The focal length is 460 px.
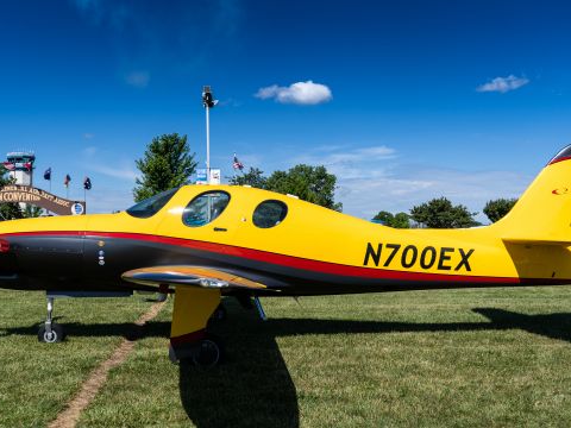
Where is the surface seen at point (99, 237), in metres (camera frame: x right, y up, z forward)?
(-2.97, -0.37, 7.28)

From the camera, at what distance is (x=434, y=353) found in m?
7.35

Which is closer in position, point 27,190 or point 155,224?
point 155,224

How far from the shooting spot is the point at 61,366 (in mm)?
6581

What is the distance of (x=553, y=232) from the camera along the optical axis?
28.2ft

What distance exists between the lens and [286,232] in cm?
760

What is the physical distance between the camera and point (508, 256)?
8407mm

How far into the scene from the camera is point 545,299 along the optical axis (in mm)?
13173

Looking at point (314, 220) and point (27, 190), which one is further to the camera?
point (27, 190)

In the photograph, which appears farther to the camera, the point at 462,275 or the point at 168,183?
the point at 168,183

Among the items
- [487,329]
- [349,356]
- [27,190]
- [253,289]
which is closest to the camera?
[253,289]

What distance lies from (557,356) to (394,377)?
2.97 meters

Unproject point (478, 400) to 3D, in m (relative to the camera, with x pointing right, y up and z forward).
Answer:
(2.31, -2.23, 5.45)

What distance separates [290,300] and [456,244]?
6.05 metres

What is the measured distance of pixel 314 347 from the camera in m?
7.69

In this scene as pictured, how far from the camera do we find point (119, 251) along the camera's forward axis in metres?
7.26

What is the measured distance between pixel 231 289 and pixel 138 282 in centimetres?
116

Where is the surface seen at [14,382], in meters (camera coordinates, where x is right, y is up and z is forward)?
(-3.56, -2.21, 6.00)

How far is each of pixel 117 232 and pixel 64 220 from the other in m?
0.96

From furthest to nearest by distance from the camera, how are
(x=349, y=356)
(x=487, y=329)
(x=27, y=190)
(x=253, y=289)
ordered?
(x=27, y=190) > (x=487, y=329) > (x=349, y=356) > (x=253, y=289)

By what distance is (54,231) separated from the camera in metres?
7.34

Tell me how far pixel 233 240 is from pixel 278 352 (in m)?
1.98

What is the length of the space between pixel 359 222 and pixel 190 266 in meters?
3.06
